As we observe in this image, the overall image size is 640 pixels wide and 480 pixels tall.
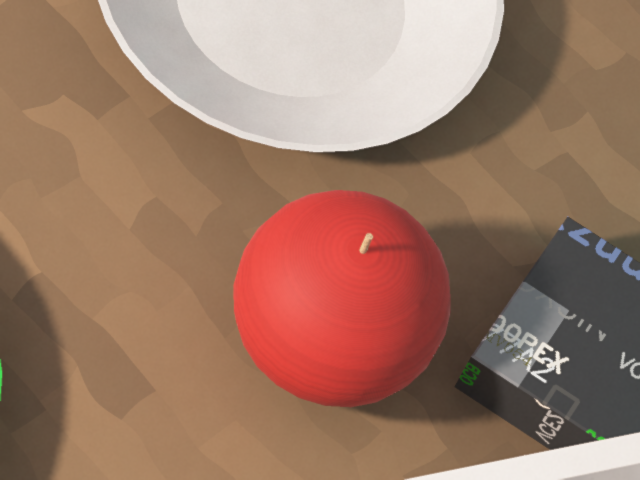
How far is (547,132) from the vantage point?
1006 mm

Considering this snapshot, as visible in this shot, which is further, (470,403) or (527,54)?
(527,54)

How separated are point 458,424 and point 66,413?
5.66 inches

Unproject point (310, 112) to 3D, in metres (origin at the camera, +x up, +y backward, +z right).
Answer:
(0.049, -0.978, -0.004)

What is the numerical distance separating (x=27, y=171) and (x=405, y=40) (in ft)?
0.533

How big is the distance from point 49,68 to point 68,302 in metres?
0.101

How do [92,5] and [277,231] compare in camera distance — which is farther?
[92,5]

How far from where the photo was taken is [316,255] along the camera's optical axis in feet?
2.879

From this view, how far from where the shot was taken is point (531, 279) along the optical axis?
3.083 ft

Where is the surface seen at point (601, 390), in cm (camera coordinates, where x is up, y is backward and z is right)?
(-5.4, -92.3, 10.2)

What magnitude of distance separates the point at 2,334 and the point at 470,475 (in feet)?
0.796

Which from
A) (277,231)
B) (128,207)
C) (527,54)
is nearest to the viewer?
(277,231)

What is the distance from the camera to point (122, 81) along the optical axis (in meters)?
0.978

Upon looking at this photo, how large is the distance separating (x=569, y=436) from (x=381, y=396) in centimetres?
7.4

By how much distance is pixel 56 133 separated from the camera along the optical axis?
962 millimetres

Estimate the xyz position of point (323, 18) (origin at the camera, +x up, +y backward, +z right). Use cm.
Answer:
(8.7, -100.6, 0.1)

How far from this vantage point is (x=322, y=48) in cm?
99.9

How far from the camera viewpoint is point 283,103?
3.215ft

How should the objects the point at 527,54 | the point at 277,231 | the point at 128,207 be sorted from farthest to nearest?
the point at 527,54
the point at 128,207
the point at 277,231

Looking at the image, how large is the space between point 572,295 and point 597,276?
0.014 m

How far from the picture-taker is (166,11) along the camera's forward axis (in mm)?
990

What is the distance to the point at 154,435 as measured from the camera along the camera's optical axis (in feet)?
2.984
